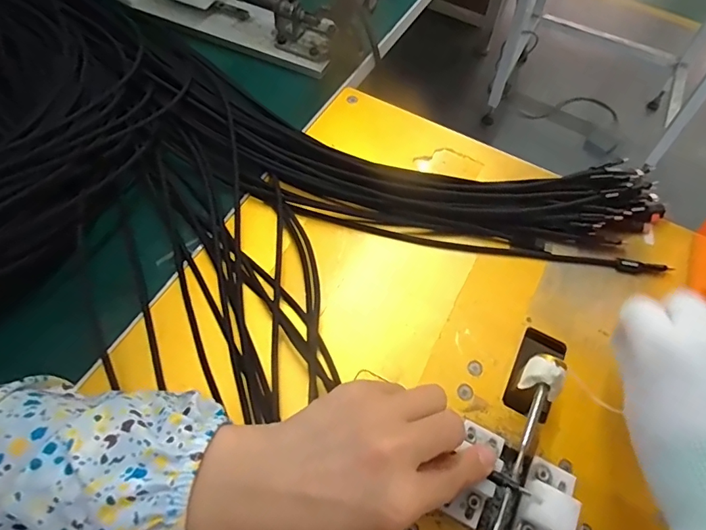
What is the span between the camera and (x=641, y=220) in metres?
0.370

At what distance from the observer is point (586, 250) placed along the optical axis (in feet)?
1.193

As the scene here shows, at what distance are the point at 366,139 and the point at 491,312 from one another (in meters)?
0.188

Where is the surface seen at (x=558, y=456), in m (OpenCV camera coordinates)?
(0.129, 0.118, 0.293)

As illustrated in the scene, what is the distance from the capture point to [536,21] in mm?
1434

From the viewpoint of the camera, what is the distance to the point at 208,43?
476 mm

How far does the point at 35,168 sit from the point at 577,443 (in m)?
0.389

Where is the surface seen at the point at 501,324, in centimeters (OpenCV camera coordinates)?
(10.9, 4.2, 33.6)

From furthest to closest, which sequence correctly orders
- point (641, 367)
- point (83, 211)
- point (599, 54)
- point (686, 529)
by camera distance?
point (599, 54) > point (83, 211) > point (641, 367) > point (686, 529)

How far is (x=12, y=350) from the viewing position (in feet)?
1.047

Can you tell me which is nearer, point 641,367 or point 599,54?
point 641,367

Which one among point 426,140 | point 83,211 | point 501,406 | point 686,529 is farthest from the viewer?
point 426,140

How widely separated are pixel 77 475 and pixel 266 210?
8.25 inches

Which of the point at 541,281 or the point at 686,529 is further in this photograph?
the point at 541,281

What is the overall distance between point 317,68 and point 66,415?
13.73 inches

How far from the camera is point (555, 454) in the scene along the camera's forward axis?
11.56 inches

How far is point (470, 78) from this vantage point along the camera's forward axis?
5.226 ft

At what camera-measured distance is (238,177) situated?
36.4cm

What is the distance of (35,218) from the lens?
320mm

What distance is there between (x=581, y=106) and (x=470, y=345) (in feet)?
4.991

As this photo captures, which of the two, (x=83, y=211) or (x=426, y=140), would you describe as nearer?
(x=83, y=211)

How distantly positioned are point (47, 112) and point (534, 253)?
1.252 ft

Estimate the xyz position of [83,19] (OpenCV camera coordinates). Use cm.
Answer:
(-24.4, -22.6, 43.9)
